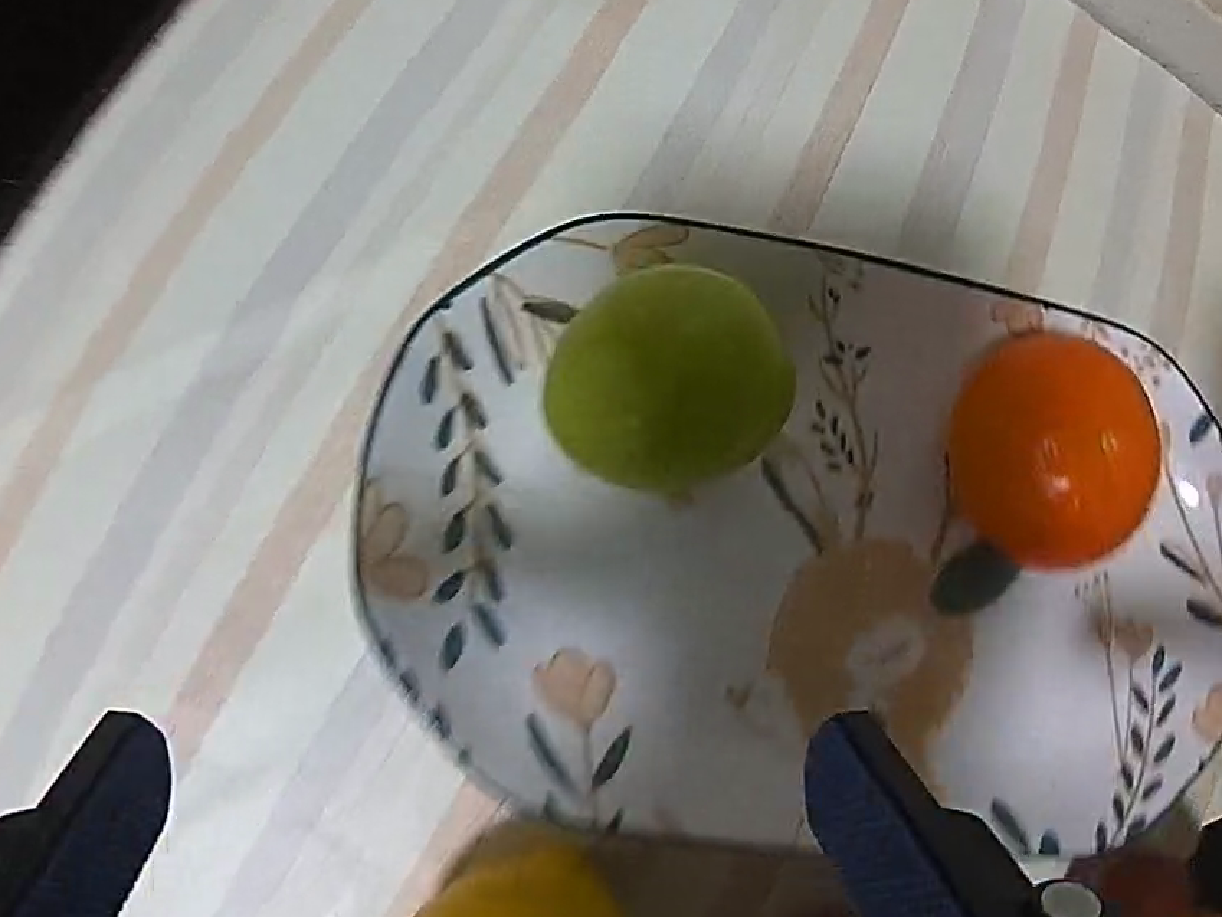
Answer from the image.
Question: Is the green apple seen at [672, 382] farther from the camera than the patterned oval plate seen at [632, 661], or is it the other way around?
Answer: patterned oval plate

Question: Tell me how wide the green apple seen at [672, 382] is. In millimetres, please. Number only.
Answer: 57

Question: Let me check the distance from the green apple seen at [672, 382] to the patterned oval plate seen at [632, 661]. In millimetres, please. Number only.
Answer: 78

